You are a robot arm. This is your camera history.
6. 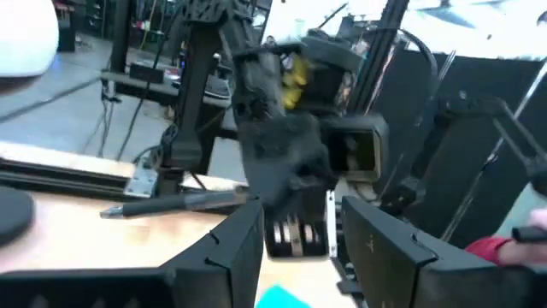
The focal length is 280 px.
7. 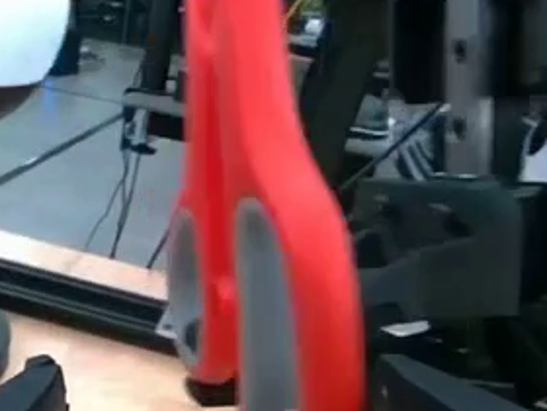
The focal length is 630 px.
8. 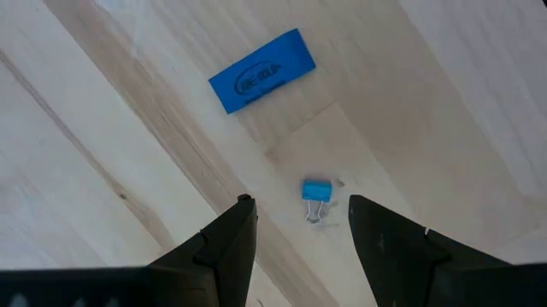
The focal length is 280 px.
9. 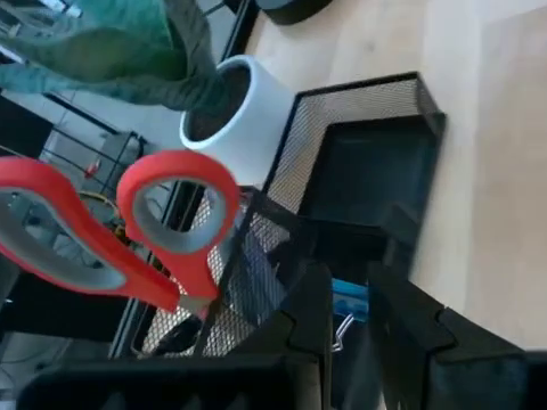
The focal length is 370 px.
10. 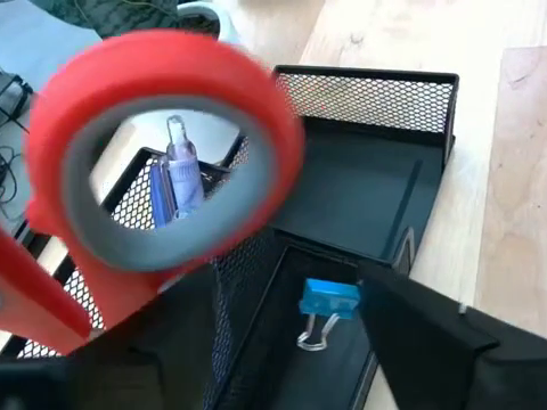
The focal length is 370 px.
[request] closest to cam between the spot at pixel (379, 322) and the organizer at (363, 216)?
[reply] the spot at pixel (379, 322)
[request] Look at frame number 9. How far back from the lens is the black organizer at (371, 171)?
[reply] around 0.28 m
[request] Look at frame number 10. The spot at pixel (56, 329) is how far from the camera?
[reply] around 0.08 m
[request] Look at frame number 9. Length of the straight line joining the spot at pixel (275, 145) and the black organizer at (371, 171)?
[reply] around 0.10 m
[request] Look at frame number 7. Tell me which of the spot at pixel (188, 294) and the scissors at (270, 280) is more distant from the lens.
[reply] the spot at pixel (188, 294)
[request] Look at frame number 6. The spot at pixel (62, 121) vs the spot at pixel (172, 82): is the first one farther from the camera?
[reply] yes
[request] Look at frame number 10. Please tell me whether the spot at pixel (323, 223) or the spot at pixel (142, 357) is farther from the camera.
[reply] the spot at pixel (323, 223)
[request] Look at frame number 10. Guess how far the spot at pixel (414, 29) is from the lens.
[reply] around 0.28 m
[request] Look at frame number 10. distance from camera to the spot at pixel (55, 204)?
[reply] around 0.06 m
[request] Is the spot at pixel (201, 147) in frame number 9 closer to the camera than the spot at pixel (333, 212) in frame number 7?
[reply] no
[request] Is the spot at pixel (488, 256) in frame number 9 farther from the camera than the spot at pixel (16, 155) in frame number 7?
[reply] no
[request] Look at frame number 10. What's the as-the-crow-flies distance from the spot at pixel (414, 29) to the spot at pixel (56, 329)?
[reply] around 0.30 m
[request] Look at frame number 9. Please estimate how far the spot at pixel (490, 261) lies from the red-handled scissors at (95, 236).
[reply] around 0.20 m
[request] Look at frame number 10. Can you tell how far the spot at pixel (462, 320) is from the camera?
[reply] around 0.07 m
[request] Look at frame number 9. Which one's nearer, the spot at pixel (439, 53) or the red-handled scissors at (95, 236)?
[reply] the red-handled scissors at (95, 236)
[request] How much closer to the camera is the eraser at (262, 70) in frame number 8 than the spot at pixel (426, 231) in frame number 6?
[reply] 2.64 m
